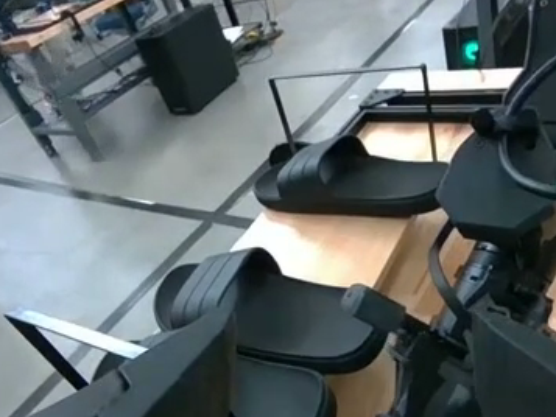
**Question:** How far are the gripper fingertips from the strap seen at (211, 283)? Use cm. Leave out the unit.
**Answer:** 38

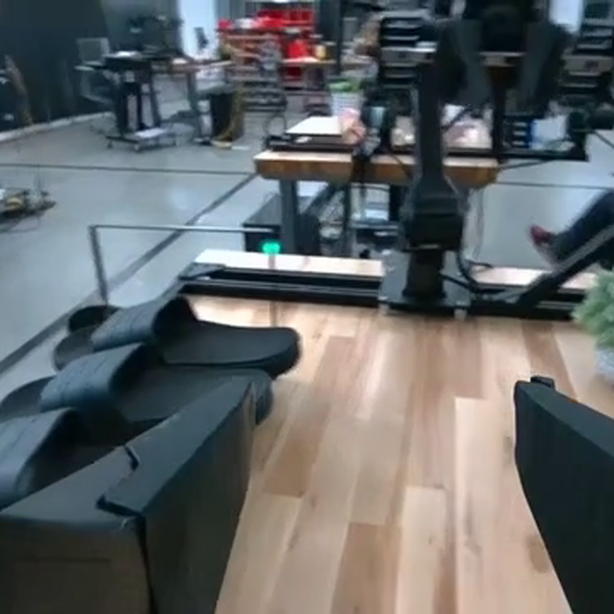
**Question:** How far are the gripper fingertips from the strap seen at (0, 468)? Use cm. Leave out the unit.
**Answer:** 37

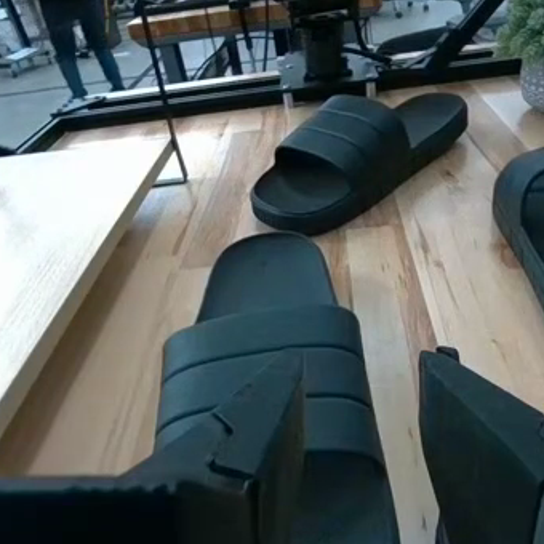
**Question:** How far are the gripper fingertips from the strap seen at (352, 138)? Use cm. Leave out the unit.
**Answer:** 33

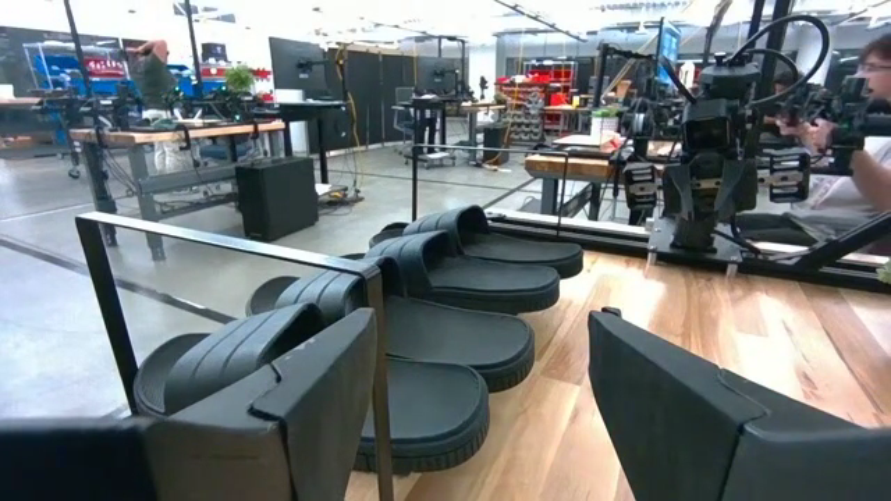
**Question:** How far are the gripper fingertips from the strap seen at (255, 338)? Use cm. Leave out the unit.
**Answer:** 21

